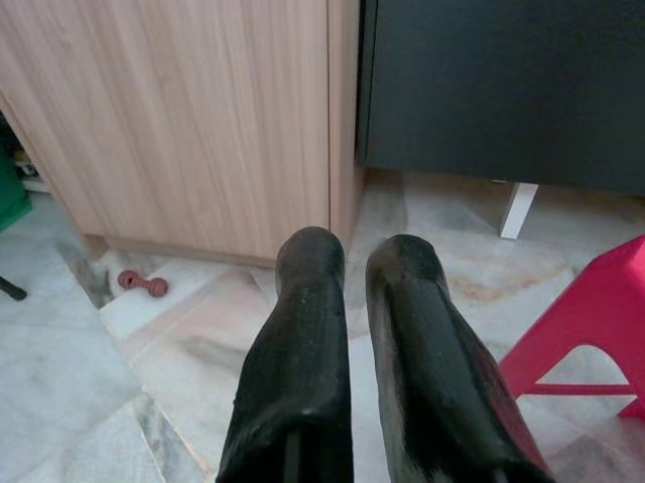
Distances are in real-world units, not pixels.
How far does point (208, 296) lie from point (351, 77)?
1.728ft

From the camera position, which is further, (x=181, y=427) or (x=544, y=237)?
(x=544, y=237)

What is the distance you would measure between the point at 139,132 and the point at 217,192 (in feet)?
0.520

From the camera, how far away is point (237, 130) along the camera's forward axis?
0.633 m

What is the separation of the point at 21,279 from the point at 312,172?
74.2 centimetres

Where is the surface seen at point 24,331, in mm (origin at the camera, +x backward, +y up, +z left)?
(-815, -185, 604)

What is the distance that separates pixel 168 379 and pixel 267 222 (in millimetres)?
334

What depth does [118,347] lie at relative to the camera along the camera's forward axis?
0.782m

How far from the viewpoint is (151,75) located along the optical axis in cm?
59.8

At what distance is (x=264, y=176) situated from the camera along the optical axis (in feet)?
2.248

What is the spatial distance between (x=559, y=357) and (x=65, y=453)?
0.723m

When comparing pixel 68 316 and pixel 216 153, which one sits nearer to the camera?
pixel 216 153

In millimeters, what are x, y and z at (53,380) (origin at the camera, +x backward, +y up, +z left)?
(-736, -256, 492)

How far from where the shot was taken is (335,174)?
0.657m

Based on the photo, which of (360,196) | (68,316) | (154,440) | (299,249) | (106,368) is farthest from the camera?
(360,196)

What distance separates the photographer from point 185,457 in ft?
2.088

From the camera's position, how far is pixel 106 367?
753 millimetres

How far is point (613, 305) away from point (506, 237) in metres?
0.720

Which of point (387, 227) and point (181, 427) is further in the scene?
point (387, 227)

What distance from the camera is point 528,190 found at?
88.7 centimetres

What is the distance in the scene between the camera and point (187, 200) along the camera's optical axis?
2.501ft

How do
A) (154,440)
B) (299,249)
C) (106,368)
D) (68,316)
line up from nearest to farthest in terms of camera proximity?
1. (299,249)
2. (154,440)
3. (106,368)
4. (68,316)

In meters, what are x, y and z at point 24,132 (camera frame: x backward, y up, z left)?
(-0.727, 0.192, 0.538)
